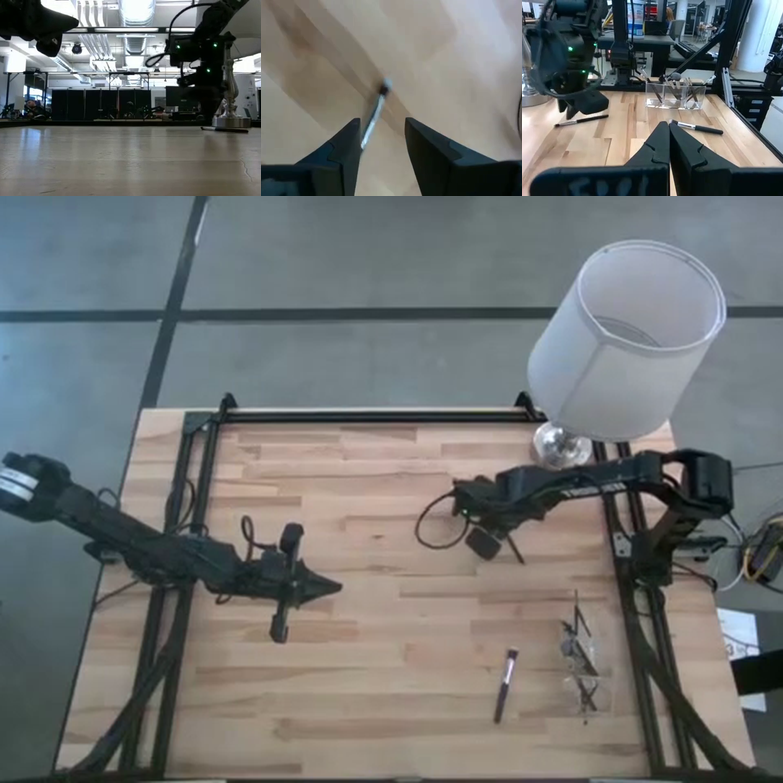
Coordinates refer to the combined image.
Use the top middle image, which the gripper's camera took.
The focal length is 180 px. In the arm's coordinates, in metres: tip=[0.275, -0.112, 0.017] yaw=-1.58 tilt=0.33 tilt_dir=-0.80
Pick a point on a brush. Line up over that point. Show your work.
Brush: pixel (374, 111)
Spot straight below the gripper: (373, 114)
Gap right in the picture ~ 0.002 m
Gap up in the picture ~ 0.003 m
Picture right, in the arm's axes = (cos(yaw), sin(yaw)) = (cos(-1.58), sin(-1.58)) = (-0.009, -1.000)
Picture up, in the arm's axes = (-sin(yaw), cos(yaw)) = (1.000, -0.009)
Move = gap right * picture right + gap up * picture up = 0.002 * (-0.009, -1.000) + 0.003 * (1.000, -0.009) = (0.003, -0.002) m
Target = tip + move = (0.275, -0.112) + (0.003, -0.002) = (0.278, -0.114) m
Length of the move = sqrt(0.003**2 + (-0.002)**2) = 0.004 m
Already lined up (within 0.02 m)? 0.004 < 0.02, so yes
